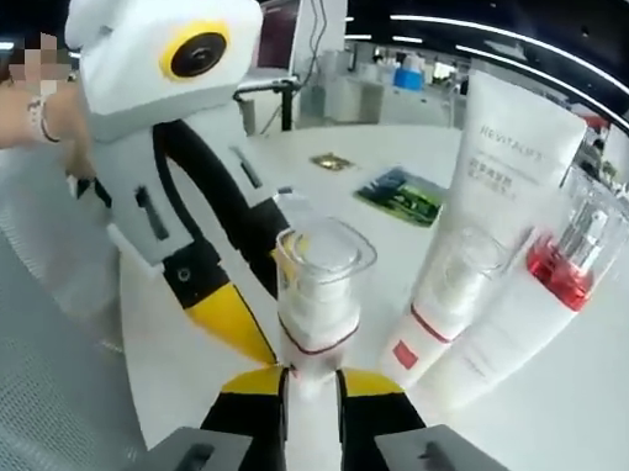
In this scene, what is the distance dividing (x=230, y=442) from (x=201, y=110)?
141mm

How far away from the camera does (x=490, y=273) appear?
3.14 inches

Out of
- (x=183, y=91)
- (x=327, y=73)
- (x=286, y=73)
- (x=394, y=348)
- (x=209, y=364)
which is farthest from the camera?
(x=327, y=73)

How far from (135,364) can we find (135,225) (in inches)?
5.44

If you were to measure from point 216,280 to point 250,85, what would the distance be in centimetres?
56.8

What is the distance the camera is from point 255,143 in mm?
532

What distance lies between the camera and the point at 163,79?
72mm

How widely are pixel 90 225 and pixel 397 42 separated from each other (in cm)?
560.7

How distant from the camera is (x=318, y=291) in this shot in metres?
0.080

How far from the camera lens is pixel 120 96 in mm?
64

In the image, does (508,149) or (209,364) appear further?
(209,364)

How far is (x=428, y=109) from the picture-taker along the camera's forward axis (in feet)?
7.188

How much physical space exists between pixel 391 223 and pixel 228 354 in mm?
239

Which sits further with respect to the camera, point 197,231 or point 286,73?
point 286,73

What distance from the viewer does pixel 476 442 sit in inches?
4.49

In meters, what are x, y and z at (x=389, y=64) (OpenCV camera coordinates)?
(0.903, -2.110, 2.620)

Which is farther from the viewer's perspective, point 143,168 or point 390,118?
point 390,118

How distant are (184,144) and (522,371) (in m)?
0.306

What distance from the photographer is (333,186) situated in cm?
38.5

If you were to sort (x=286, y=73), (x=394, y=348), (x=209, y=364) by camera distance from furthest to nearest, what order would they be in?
1. (x=286, y=73)
2. (x=209, y=364)
3. (x=394, y=348)

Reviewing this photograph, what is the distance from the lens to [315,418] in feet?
0.451

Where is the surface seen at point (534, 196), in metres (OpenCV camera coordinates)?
(0.098, -0.020, 0.085)

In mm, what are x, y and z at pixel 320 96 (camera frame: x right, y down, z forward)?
(86, -2147, 3639)
